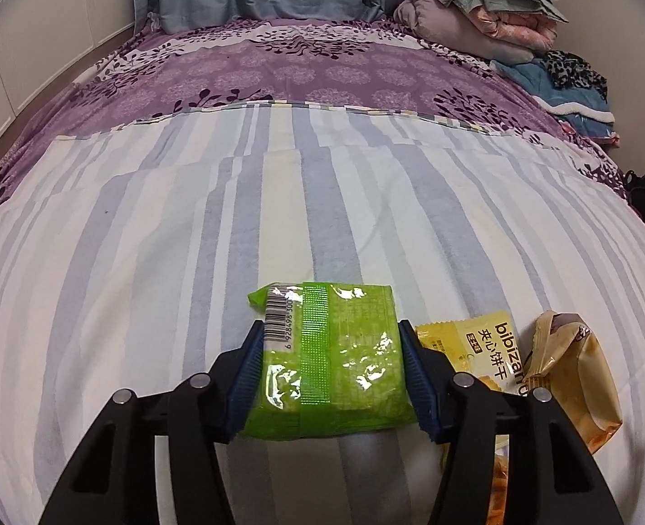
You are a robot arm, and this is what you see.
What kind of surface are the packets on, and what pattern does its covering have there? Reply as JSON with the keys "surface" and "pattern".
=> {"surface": "bed", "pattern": "stripes"}
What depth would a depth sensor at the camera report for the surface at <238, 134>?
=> 32.6 centimetres
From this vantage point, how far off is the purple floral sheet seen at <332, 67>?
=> 50.0 centimetres
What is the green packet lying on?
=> The striped bedding
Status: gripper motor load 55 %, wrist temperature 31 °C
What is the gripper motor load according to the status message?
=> 55 %
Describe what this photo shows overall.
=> A black two-fingered gripper reaches over a bed, with a shiny green packet between its fingers. Yellow and gold wrappers lie to the right, partly behind a finger. Striped and purple patterned bedding covers the bed, with folded fabric and clothes piled towards the back.
